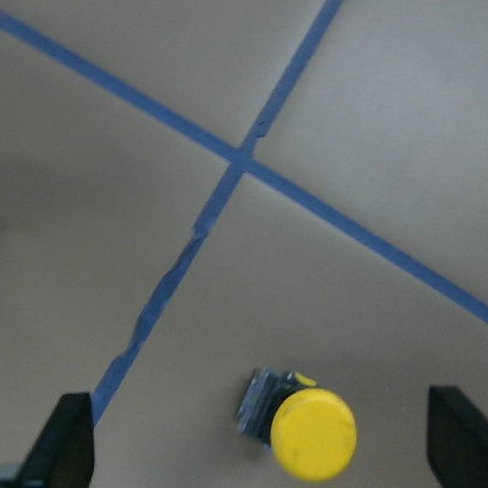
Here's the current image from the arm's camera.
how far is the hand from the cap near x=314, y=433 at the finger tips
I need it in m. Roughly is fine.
0.09 m
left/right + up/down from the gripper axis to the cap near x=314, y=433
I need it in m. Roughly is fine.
right: 0.03 m / down: 0.05 m
